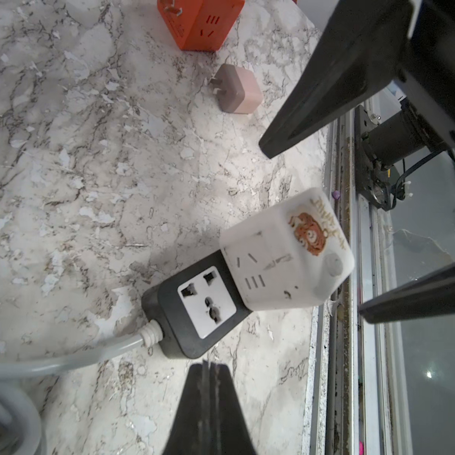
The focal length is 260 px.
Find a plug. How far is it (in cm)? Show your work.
Position in the image: (195, 305)
Edges: (161, 329), (236, 287)
Span in the image = sqrt((236 - 161)^2 + (329 - 287)^2) = 86 px
Real span: about 5.8 cm
Depth = focal length * real span / span in the image = 260 * 5.8 / 86 = 17.5 cm
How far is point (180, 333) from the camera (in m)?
0.152
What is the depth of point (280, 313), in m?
0.236
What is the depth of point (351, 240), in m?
0.324
